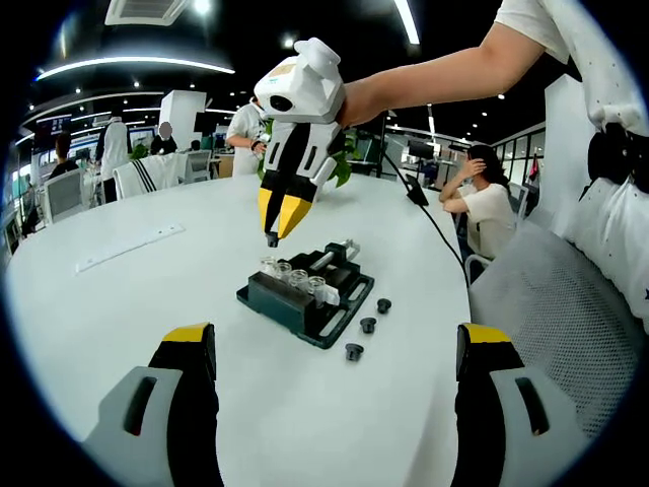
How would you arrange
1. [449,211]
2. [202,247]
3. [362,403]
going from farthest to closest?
[449,211] → [202,247] → [362,403]

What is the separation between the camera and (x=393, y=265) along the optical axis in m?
0.385

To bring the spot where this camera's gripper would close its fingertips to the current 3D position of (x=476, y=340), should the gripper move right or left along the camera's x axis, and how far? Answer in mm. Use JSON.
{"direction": "right", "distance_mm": 61}

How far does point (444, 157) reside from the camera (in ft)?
16.009

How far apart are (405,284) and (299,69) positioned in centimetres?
32.3

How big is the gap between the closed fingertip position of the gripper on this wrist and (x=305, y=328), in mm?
100

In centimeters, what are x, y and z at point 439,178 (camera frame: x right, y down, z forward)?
(267.5, -146.1, 480.1)

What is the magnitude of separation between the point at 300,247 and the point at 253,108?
4.901 feet

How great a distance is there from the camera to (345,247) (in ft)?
1.081

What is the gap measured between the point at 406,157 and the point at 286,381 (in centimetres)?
532.3

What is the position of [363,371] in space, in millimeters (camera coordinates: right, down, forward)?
(29, 130, 175)

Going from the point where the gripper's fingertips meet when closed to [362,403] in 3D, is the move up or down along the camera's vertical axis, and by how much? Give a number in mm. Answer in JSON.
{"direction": "down", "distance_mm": 84}

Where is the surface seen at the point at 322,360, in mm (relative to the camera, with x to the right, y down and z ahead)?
(-10, 121, 184)

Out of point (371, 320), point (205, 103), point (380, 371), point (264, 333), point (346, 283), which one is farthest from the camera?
point (205, 103)

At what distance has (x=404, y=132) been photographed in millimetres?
5258

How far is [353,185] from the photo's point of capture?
1.259m

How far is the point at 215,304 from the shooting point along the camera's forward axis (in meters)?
0.230

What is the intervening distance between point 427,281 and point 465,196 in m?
0.751

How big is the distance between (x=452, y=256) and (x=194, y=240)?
0.572m

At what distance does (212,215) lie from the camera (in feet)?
1.710

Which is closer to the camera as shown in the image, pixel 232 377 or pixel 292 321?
pixel 232 377

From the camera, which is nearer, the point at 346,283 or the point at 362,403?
the point at 362,403

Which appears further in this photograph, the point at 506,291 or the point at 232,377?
the point at 506,291

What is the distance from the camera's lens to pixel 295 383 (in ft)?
0.512

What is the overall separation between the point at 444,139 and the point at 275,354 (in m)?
6.340

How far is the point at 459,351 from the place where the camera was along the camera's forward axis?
0.081 m

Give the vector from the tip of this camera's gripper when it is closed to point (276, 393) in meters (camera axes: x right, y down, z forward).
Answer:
(-0.052, 0.075, 0.027)
